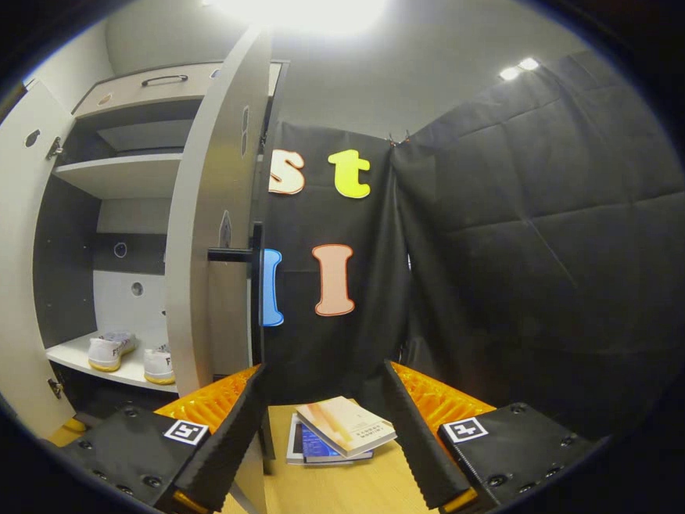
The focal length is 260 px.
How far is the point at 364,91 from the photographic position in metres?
1.200

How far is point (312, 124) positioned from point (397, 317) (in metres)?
1.112

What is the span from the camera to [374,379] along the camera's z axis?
0.947 meters

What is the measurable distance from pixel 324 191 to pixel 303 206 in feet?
0.404

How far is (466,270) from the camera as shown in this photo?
0.727m

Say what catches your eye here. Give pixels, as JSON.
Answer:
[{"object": "dark bar handle", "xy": [255, 286]}]

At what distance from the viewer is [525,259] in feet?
1.726

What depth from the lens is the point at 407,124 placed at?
1.224 meters

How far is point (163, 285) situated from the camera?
54.0 cm

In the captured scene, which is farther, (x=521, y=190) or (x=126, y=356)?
(x=521, y=190)

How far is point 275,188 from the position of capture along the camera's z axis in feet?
3.119

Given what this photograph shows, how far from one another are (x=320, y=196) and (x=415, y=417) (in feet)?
3.281

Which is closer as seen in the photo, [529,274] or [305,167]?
[529,274]

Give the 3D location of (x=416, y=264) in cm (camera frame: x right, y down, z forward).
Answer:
(29.3, 3.1, 96.4)

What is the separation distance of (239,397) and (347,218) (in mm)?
968

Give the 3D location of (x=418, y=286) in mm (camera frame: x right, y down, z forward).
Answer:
(304, 132, 962)

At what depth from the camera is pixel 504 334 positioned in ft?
1.854

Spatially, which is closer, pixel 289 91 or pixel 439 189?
pixel 439 189
